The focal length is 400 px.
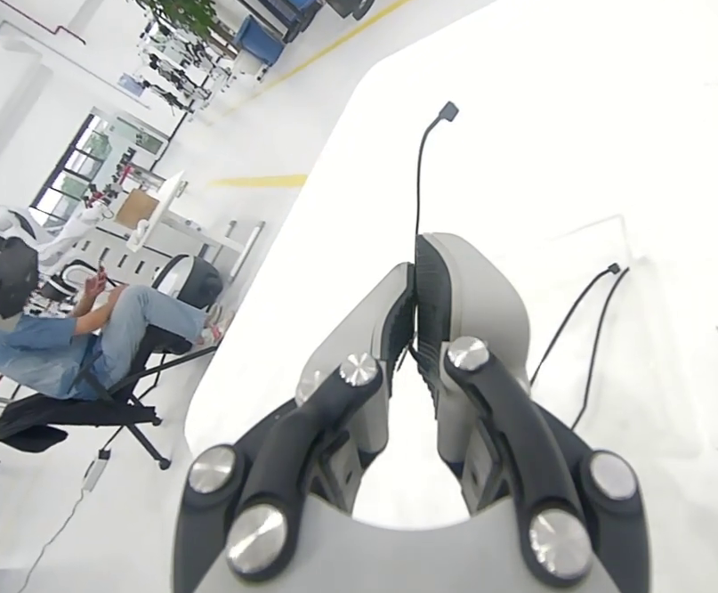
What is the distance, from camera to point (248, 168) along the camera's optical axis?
3890mm

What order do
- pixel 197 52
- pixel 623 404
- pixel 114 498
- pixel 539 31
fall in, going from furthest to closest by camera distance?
pixel 197 52
pixel 114 498
pixel 539 31
pixel 623 404

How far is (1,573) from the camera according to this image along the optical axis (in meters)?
3.816

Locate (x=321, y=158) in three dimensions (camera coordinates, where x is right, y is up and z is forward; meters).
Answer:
(-0.052, 0.212, 0.600)

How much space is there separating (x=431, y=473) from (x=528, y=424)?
182mm

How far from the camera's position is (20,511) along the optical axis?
13.678 feet

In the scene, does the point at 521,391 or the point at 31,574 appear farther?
the point at 31,574

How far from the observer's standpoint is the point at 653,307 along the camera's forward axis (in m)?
0.169

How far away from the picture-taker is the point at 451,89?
0.390m

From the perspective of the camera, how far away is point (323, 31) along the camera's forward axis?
12.637 feet

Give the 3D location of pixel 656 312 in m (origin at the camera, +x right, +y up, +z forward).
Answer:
(0.139, -0.008, 0.167)

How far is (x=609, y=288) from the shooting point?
7.42 inches

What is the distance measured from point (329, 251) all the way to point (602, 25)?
1.069 ft

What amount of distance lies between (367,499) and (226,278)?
9.699ft

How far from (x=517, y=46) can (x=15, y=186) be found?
6.604 meters

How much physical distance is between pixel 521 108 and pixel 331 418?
1.015 ft

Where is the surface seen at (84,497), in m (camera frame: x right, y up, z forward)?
(-1.843, -1.351, 3.192)

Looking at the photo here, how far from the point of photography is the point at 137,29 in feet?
17.095

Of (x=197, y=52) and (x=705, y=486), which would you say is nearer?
(x=705, y=486)

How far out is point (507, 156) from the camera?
0.285m

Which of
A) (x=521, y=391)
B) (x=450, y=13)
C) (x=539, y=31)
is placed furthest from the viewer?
(x=450, y=13)

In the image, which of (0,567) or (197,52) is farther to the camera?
(197,52)

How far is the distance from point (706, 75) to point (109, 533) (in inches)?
124.50
